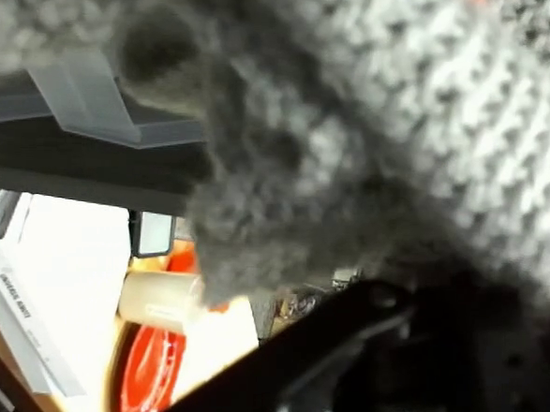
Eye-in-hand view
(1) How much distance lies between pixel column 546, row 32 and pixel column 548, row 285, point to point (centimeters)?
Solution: about 4.5 centimeters
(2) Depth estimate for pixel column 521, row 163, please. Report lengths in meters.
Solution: about 0.105 meters
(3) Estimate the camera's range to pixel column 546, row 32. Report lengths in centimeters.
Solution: about 11.3 centimeters
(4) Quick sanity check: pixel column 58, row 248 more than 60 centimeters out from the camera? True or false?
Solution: true
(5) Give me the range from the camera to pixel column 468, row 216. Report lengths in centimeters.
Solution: about 10.8 centimeters
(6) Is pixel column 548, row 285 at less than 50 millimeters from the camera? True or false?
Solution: false
